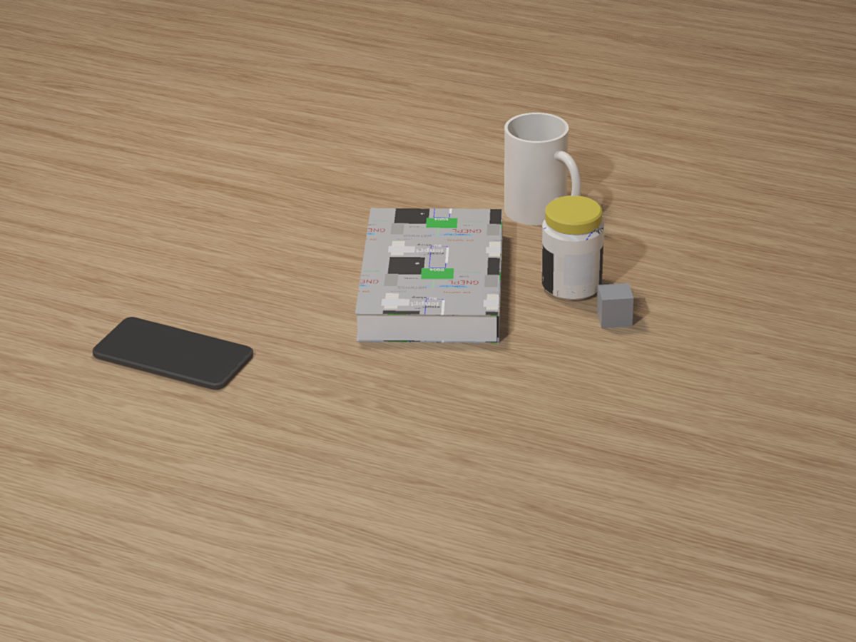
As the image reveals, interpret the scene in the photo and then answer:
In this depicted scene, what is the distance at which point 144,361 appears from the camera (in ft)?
6.384

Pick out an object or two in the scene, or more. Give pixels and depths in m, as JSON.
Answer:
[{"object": "mug", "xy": [536, 165], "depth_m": 2.128}, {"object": "block", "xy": [615, 305], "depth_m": 1.980}]

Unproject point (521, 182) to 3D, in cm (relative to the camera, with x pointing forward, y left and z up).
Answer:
(214.6, -10.3, 15.3)

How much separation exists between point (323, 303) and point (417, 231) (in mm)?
137

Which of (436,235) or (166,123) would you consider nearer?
(436,235)

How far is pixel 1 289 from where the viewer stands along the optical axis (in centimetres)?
207.8

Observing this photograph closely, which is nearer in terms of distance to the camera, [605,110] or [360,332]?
[360,332]

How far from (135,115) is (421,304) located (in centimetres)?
61.1

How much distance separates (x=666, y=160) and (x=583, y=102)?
0.178 m

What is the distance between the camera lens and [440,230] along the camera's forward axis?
2098 mm

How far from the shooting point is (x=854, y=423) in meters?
1.850

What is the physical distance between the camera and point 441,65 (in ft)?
8.239

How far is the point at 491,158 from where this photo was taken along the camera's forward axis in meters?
2.301

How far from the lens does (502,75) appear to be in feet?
8.154

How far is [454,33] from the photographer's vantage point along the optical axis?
2.592m

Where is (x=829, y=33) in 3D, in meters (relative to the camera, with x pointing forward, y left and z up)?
(2.571, -0.532, 0.381)

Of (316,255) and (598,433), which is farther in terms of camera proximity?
(316,255)

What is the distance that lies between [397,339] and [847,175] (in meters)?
0.613
